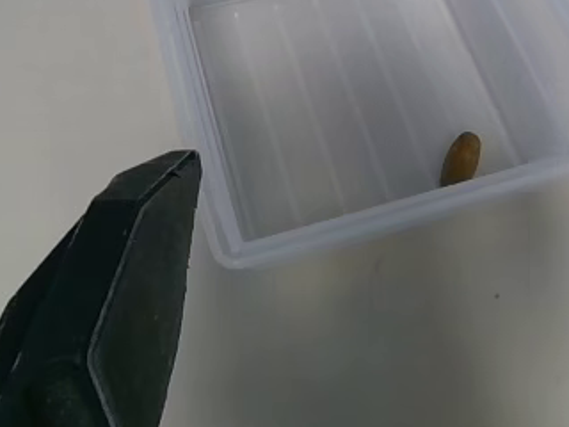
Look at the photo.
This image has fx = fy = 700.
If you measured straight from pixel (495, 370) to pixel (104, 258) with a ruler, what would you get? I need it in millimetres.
122 millimetres

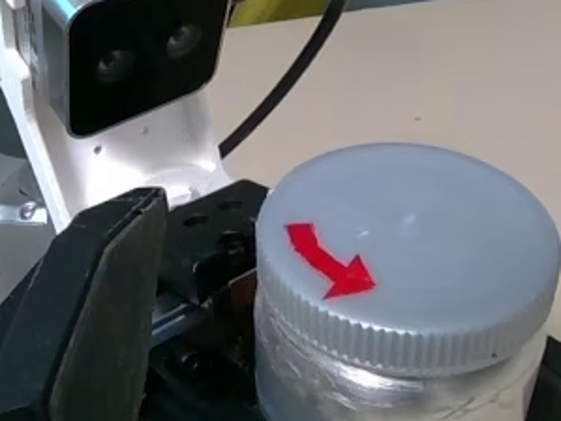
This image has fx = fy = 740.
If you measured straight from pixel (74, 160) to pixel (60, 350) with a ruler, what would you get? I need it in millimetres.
105 millimetres

